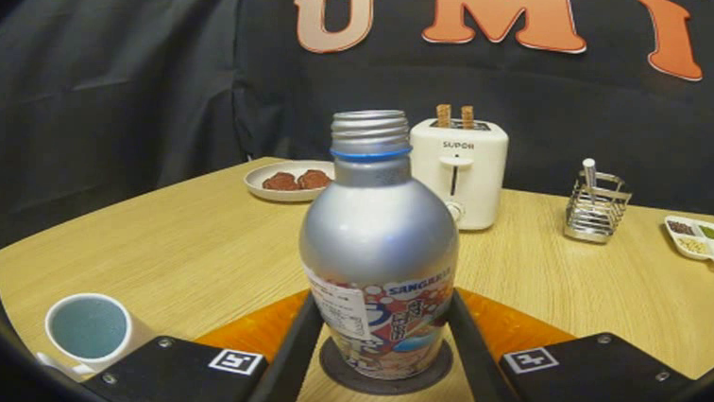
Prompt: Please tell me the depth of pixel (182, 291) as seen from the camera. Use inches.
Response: 11

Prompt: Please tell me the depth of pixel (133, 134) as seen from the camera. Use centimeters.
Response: 65

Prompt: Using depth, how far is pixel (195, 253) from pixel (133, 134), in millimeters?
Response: 562

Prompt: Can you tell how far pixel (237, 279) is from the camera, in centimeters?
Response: 31

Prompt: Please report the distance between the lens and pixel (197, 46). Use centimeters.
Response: 71

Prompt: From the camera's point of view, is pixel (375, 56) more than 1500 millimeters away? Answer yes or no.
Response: No

